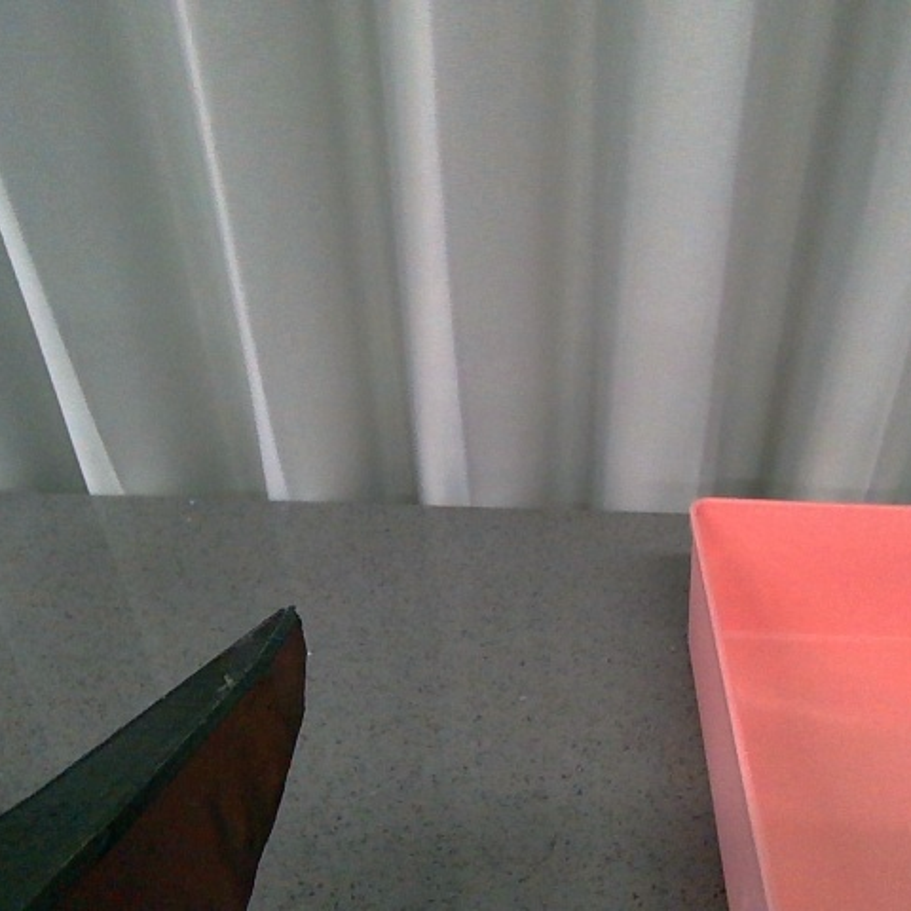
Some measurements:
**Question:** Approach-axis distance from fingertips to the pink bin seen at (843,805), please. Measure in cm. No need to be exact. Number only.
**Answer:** 19

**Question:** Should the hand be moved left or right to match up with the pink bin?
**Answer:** right

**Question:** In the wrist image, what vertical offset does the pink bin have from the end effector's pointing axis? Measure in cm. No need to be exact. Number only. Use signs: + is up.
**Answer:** -30

